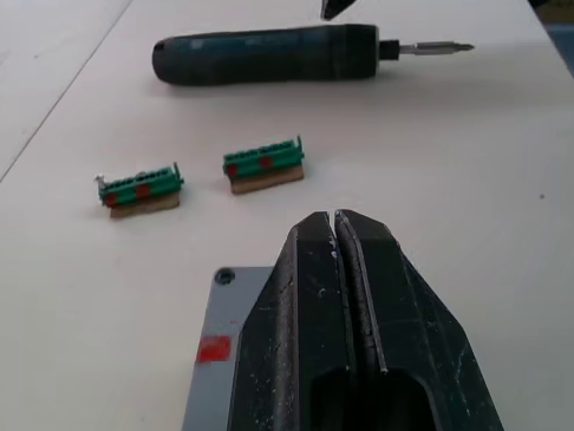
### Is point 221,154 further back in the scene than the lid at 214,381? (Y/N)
Y

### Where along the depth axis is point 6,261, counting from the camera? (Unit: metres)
approximately 0.264 metres

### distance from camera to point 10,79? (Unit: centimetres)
approximately 40.9 centimetres

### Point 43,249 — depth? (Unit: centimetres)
approximately 26.7 centimetres

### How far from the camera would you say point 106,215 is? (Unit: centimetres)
approximately 27.9 centimetres

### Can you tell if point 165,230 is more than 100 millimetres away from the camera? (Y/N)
Y

